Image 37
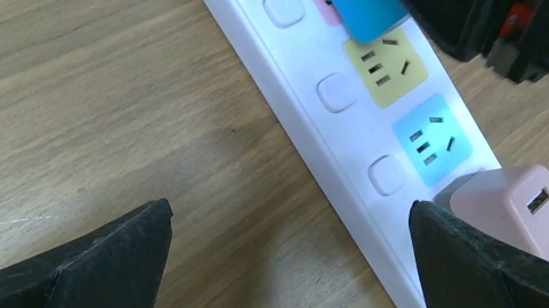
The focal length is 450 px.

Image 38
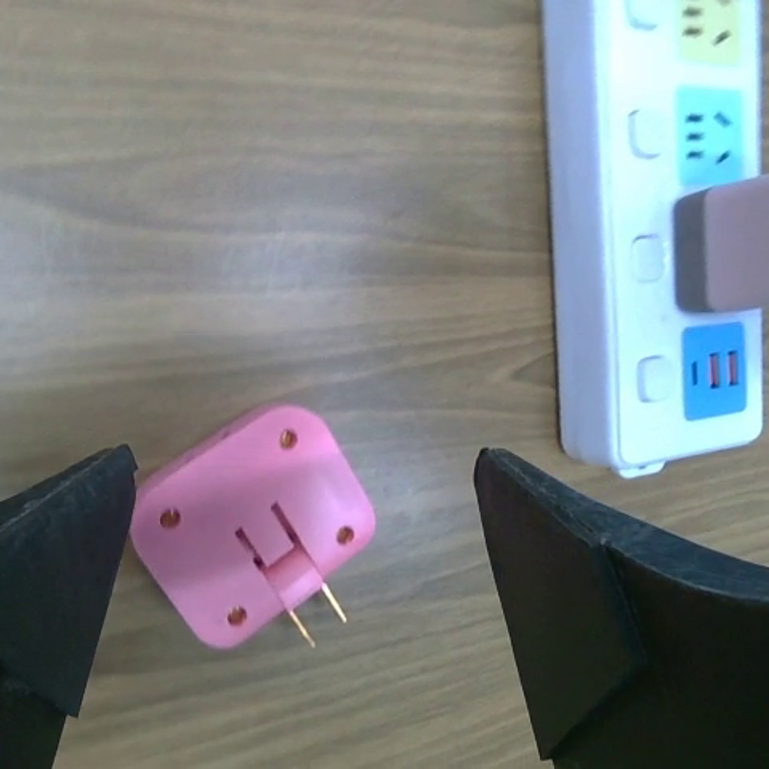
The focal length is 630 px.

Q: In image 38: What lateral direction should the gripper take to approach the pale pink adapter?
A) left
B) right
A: A
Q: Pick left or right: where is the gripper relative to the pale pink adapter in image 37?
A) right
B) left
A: B
